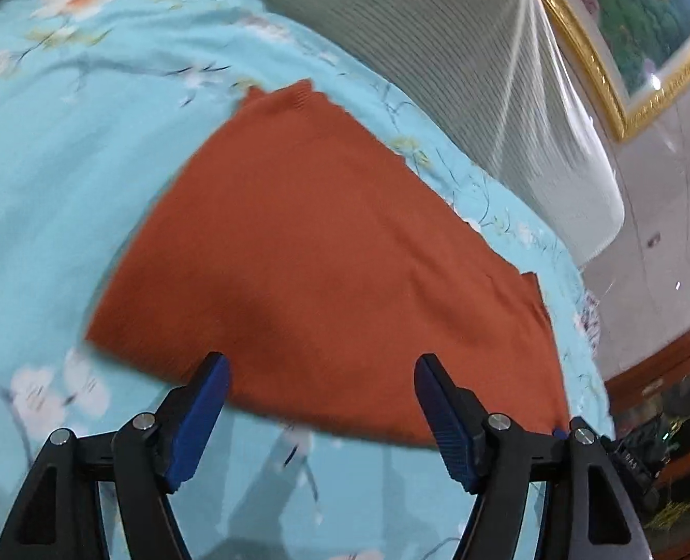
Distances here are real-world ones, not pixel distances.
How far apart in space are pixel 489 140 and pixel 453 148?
9.1cm

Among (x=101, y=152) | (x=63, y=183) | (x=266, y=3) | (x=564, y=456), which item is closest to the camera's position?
(x=564, y=456)

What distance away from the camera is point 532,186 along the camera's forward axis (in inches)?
23.75

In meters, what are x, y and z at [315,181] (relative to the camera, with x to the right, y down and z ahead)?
(-0.017, -0.060, 0.187)

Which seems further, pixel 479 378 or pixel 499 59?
pixel 499 59

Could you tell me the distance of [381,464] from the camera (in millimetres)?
155

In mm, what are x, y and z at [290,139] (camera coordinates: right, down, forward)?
(-34, -91, 192)

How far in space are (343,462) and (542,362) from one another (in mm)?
322

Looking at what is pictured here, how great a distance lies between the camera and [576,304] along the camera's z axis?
29.70 inches

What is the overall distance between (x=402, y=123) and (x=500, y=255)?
245mm

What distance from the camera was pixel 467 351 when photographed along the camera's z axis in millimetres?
240

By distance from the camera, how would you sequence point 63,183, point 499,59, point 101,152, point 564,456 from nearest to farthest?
point 564,456
point 63,183
point 101,152
point 499,59

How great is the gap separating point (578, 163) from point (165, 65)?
0.816 m

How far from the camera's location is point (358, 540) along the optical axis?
0.124 m

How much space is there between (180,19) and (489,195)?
53.3 cm

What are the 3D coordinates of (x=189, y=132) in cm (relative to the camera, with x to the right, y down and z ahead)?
(-10.1, -9.7, 17.5)

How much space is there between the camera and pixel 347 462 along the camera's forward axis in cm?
14.4

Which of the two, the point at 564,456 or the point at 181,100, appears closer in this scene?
the point at 564,456

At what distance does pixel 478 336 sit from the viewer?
0.259 meters

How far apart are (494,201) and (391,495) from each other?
518 millimetres

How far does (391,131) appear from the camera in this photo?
1.177 feet

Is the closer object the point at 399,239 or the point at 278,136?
the point at 278,136

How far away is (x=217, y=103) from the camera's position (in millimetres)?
202
